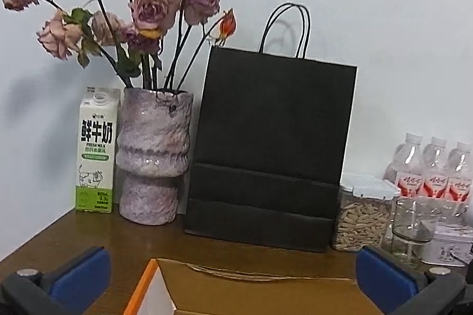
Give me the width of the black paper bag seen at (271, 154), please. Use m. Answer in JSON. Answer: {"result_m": 0.261}
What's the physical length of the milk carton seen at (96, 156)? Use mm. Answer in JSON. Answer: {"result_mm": 239}
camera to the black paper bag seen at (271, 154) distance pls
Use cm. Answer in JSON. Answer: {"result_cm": 66.1}
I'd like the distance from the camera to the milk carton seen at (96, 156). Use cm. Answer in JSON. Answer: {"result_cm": 69.6}
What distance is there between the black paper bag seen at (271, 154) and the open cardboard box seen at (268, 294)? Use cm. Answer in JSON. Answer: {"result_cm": 28.8}
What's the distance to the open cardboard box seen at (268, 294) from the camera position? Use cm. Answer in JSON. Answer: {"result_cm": 42.3}
